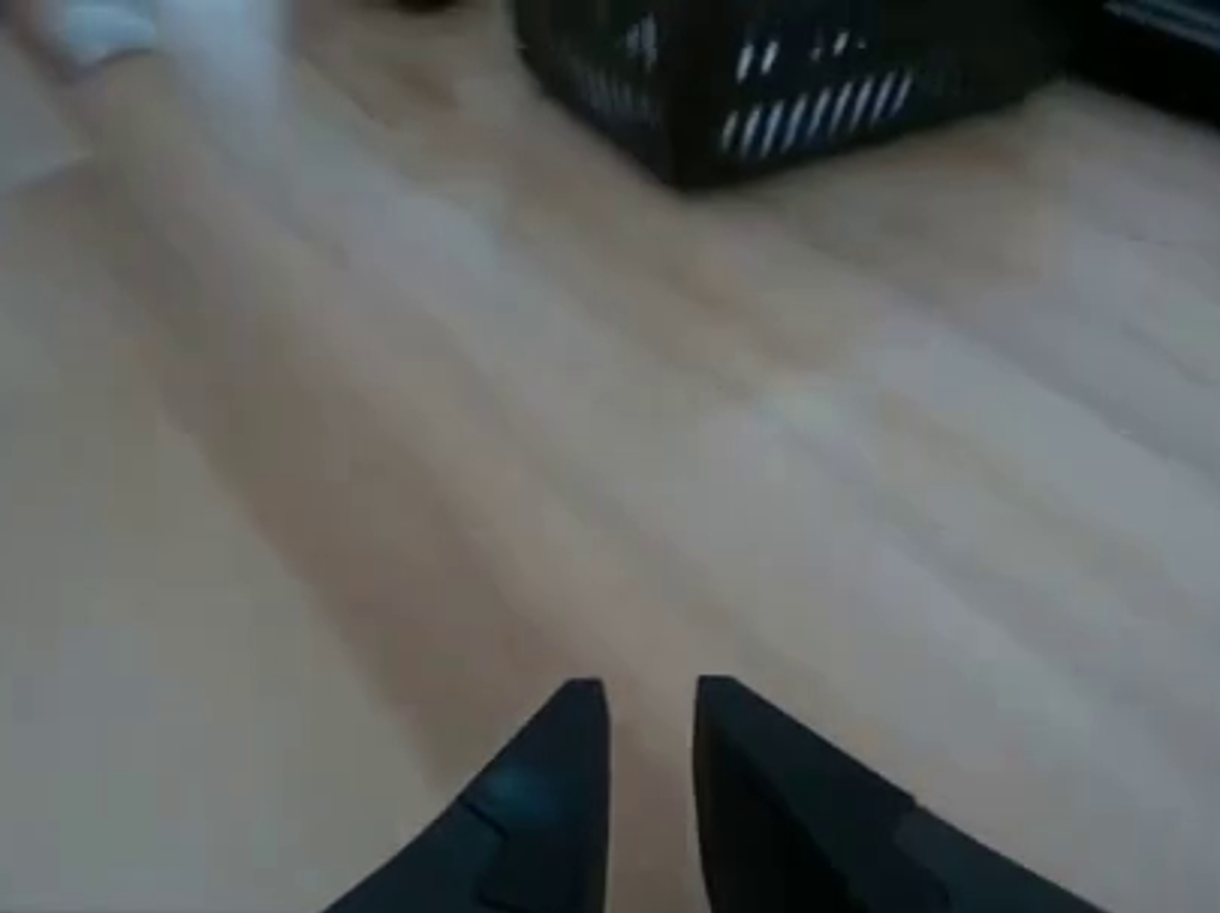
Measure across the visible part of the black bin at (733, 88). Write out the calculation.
True span ≈ 13.4 cm
Edge pixels: (552, 94), (1025, 94)
Span in the image = 1025 − 552 = 473 px
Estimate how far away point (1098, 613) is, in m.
0.16
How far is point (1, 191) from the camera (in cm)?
25.0
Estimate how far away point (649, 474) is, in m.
0.18
